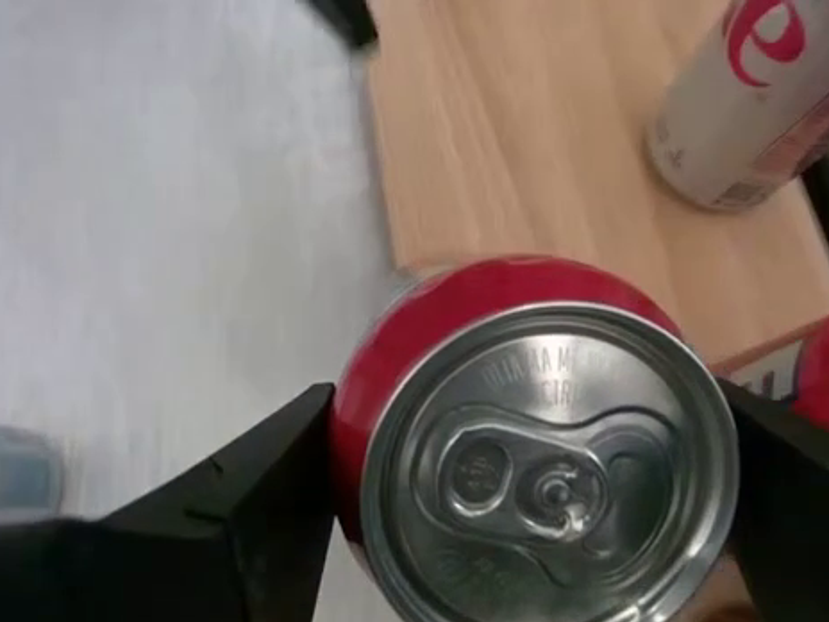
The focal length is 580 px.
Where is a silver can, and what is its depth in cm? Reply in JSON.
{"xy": [547, 490], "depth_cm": 8.3}
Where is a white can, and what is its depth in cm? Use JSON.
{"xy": [806, 63], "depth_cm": 18.3}
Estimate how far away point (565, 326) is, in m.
0.08
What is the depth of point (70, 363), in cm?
25.3
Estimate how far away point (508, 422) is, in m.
0.08
